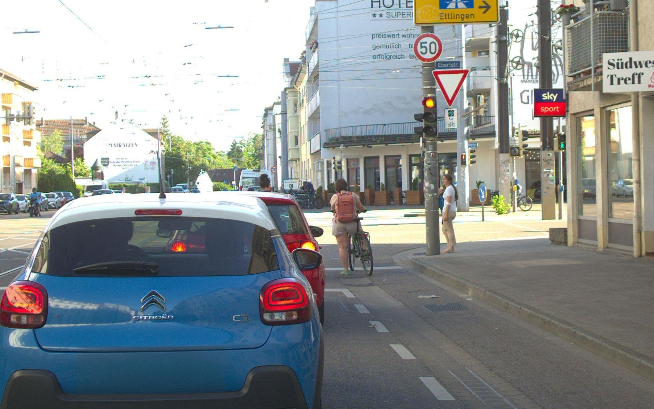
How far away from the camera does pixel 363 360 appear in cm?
1038

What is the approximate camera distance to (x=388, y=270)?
69.4 ft

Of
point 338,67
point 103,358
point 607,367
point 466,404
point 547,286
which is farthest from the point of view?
point 338,67

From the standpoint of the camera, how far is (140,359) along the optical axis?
5425mm

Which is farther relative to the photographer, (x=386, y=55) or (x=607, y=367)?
(x=386, y=55)

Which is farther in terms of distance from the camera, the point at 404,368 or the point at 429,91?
the point at 429,91

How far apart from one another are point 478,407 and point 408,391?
68 centimetres

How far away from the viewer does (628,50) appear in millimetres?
19030

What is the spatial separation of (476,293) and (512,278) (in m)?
0.92

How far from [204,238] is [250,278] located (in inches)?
14.8

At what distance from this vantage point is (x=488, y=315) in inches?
537

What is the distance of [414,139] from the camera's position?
66617 mm

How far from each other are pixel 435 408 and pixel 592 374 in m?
1.77

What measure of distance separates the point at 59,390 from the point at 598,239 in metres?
18.1

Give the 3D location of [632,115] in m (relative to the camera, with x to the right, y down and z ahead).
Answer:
(5.55, -1.53, 21.04)

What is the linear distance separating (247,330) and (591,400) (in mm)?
3528

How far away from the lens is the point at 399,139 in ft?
221

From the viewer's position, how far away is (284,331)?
5.79 m

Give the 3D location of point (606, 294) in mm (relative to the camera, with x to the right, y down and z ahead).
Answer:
(3407, 1132, 14137)

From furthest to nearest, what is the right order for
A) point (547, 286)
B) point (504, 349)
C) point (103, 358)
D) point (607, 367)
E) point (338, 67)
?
point (338, 67) → point (547, 286) → point (504, 349) → point (607, 367) → point (103, 358)

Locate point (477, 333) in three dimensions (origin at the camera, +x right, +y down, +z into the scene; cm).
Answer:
(156, 135, 1191)

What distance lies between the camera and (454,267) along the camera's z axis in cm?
1951

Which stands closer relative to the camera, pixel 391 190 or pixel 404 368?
pixel 404 368
